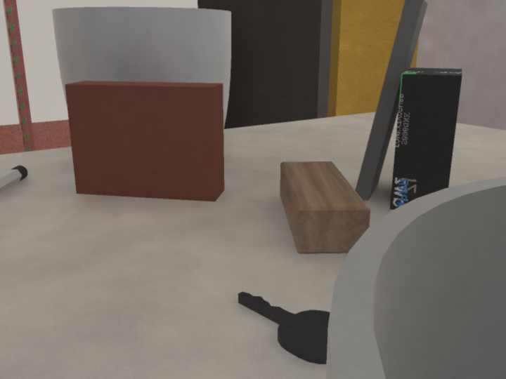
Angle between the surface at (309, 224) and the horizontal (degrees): 90
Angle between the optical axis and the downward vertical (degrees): 73
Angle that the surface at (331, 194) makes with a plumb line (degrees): 90
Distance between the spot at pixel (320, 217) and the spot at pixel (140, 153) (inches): 5.4
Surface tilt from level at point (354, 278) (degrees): 0
